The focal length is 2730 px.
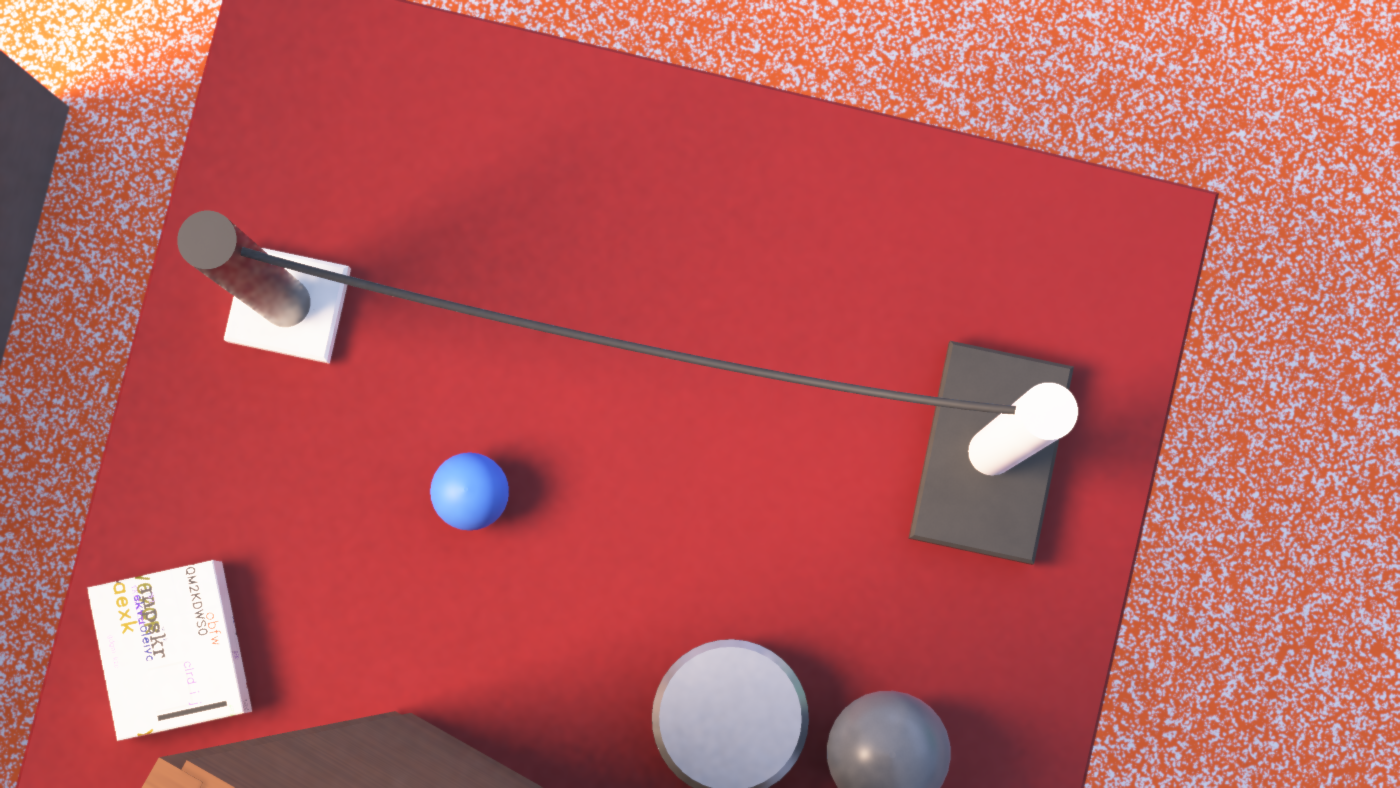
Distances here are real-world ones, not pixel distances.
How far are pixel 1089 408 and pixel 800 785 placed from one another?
0.867ft

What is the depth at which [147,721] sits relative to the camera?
1484mm

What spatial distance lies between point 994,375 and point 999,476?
56 mm

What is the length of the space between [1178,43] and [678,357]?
3.787ft

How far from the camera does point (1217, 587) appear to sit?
2.34 m

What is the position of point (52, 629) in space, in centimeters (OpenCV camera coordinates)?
(-55.6, 20.2, 234.5)

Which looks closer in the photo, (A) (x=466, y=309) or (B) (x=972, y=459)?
(A) (x=466, y=309)

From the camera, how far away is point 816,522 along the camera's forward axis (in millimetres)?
1520

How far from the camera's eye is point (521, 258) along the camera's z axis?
153.5 cm

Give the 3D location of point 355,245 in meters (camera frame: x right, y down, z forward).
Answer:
(-0.194, -0.084, 1.536)

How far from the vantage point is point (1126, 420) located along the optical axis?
1.52 meters

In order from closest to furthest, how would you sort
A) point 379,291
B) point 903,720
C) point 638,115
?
1. point 379,291
2. point 903,720
3. point 638,115

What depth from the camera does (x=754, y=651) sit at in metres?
1.48

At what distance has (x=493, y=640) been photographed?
1.51 meters

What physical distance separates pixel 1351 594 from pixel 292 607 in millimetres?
1139

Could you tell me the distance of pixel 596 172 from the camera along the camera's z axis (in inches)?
60.59

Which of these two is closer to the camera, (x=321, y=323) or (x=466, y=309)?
(x=466, y=309)

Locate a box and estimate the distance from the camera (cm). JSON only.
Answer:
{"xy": [169, 649], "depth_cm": 148.8}
